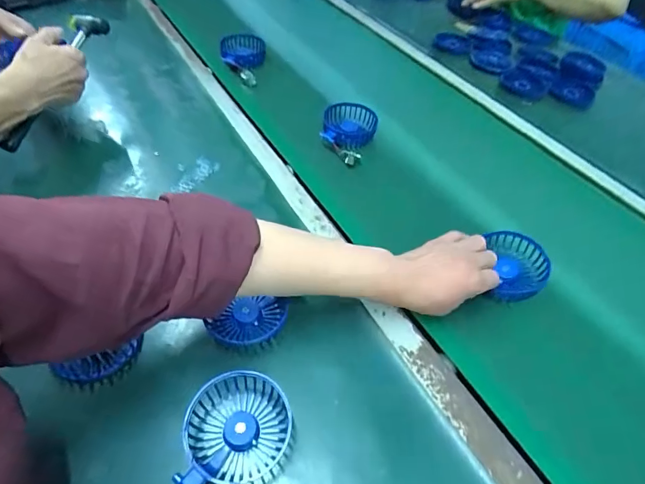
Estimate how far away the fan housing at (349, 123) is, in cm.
65.5
